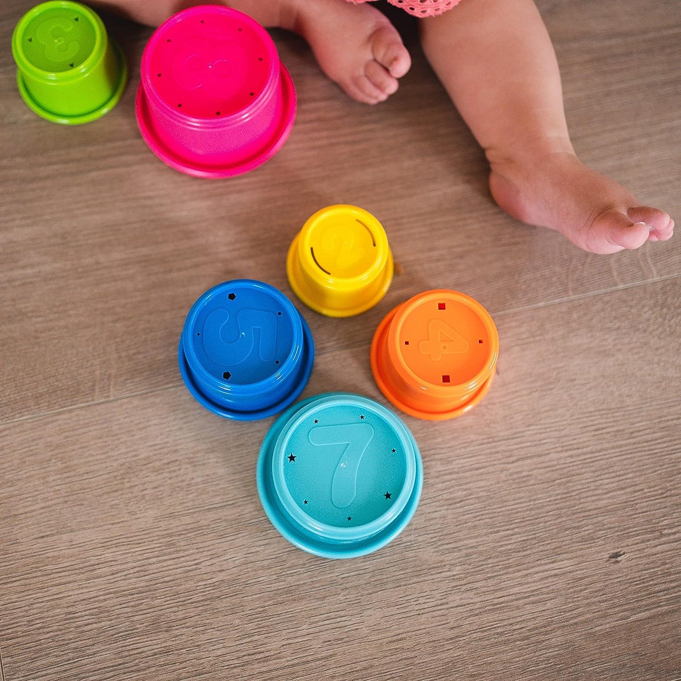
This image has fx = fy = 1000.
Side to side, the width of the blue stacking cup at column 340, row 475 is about 8.0 centimeters.
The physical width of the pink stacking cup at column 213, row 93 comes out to 8.9 centimeters.
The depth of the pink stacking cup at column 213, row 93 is 51.0 centimeters.
